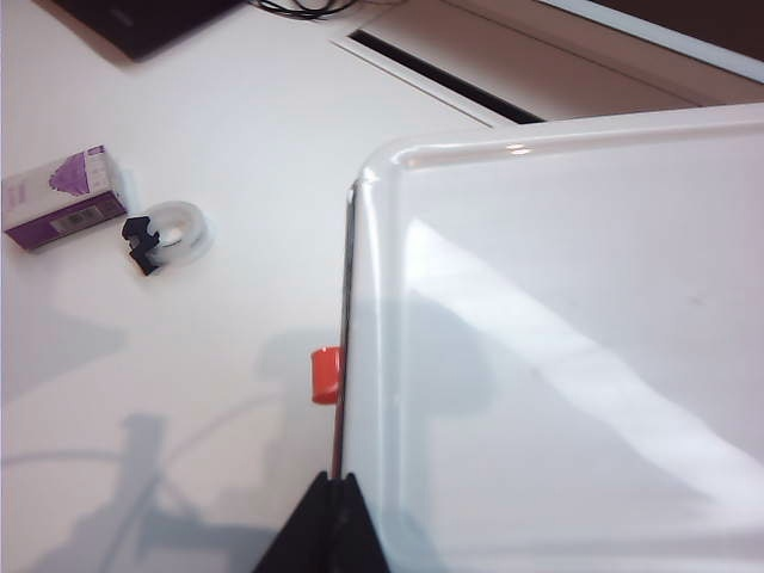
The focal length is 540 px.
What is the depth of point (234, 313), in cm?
33.2
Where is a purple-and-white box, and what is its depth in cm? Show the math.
Pixel: (56, 199)
Endpoints: (47, 165), (71, 233)
Size in the image = √((71 - 47)² + (233 - 165)²) = 72 px
Real size ≈ 5.3 cm
Distance = focal length · real size / size in the image = 540 · 5.3 / 72 = 39.8 cm
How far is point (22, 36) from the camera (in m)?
0.569
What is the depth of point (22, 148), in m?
0.454
